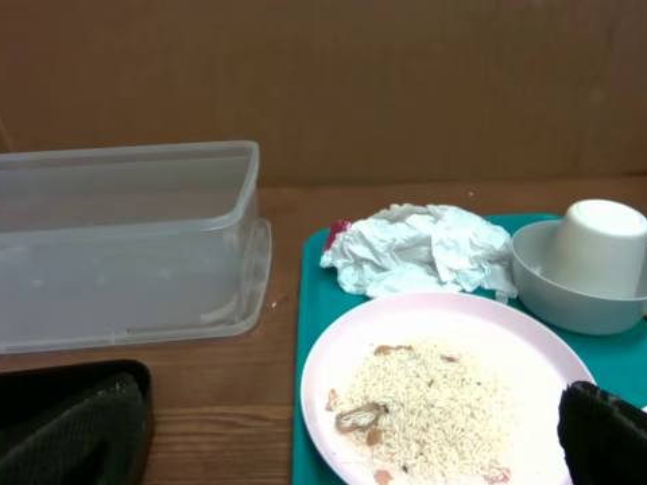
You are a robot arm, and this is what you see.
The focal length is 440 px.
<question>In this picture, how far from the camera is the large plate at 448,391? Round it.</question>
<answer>The large plate at 448,391 lies at roughly 28 centimeters from the camera.</answer>
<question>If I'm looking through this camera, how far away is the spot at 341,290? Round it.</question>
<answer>The distance from the camera to the spot at 341,290 comes out to 39 centimeters.</answer>
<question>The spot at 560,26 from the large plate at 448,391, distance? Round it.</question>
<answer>From the spot at 560,26 to the large plate at 448,391 it is 47 centimeters.</answer>
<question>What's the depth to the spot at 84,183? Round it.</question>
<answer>The spot at 84,183 lies at roughly 47 centimeters from the camera.</answer>
